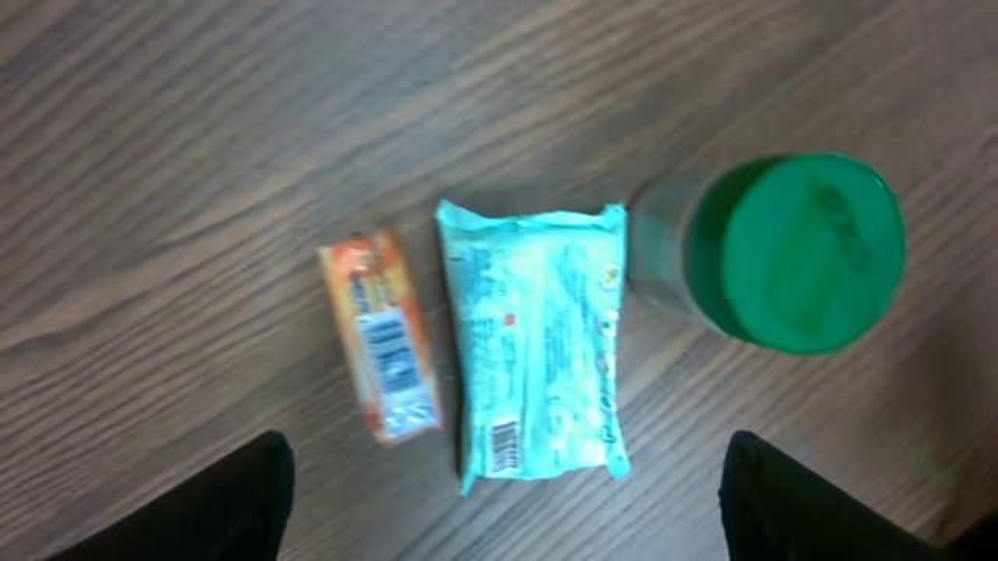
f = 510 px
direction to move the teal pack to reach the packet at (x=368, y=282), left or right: left
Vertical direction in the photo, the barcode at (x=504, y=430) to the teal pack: up.
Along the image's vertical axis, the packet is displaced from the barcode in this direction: up.
